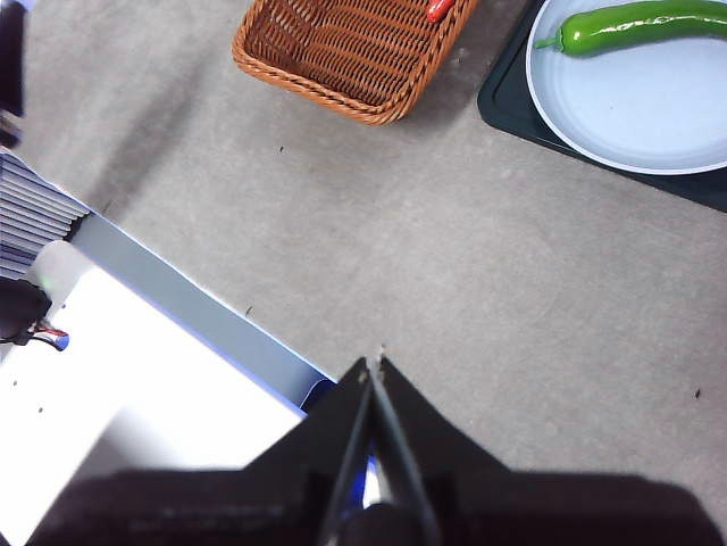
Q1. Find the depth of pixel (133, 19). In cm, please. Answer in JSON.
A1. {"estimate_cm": 61.3}

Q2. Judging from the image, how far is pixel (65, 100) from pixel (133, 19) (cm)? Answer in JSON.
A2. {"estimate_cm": 12.7}

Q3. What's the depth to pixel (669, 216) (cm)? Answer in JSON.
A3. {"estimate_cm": 36.2}

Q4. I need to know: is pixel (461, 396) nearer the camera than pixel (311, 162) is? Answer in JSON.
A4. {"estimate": true}

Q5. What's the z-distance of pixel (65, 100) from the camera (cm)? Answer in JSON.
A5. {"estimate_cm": 61.8}

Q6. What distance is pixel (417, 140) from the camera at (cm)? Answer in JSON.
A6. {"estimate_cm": 44.4}

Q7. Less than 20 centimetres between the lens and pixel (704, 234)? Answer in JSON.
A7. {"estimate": false}

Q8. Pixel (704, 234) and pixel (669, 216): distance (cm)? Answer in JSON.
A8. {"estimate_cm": 2.5}

